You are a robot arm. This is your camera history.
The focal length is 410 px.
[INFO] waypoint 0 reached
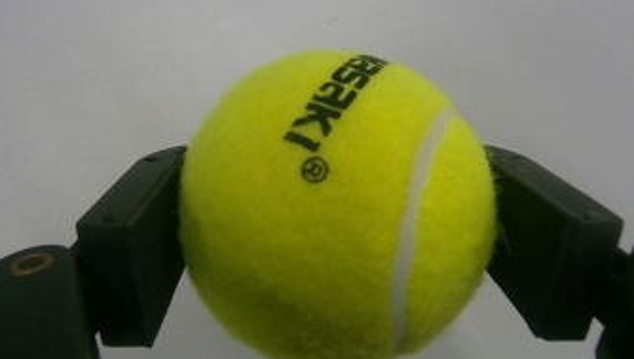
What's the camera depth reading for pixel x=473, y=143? It's 8.2 centimetres away.
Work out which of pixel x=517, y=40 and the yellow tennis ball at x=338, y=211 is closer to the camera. Should be the yellow tennis ball at x=338, y=211.
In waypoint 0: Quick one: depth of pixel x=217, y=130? About 8.0 centimetres.
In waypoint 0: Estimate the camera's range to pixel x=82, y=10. The depth is 19.0 centimetres.
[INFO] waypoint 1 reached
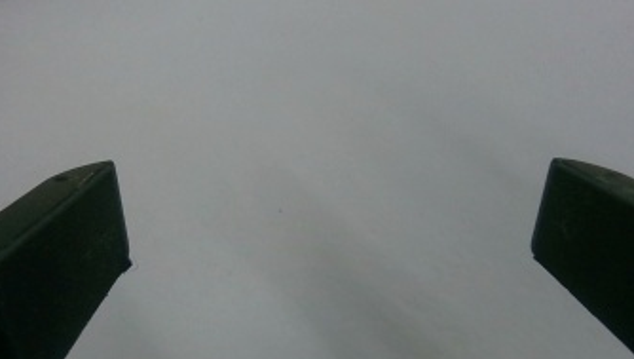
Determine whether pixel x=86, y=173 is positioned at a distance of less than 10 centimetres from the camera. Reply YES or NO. YES.
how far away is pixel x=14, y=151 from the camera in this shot Depth: 20.2 centimetres.
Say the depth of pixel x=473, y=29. The camera is 23.7 centimetres from pixel x=473, y=29.
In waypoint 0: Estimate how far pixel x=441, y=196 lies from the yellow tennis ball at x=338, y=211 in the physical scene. About 1.9 centimetres.
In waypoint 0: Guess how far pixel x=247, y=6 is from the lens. 18.5 centimetres, roughly.
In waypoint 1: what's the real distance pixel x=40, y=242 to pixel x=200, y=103 Best guess: 16.2 centimetres.
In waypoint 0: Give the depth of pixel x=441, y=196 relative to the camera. Estimated at 7.3 centimetres.
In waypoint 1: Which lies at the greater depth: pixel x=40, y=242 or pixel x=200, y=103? pixel x=200, y=103
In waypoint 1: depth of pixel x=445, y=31 23.6 centimetres or so.
